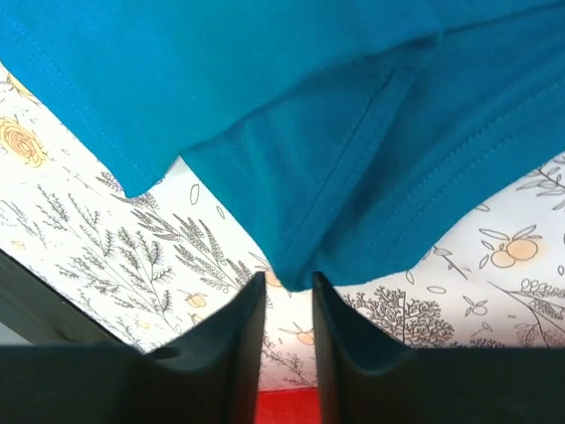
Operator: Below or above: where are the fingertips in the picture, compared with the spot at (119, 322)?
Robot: Above.
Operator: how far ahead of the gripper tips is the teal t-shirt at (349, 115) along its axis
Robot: Roughly 2.1 cm.
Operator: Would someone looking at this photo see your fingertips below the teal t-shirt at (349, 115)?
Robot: Yes.
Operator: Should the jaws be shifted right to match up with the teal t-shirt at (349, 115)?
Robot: Yes.
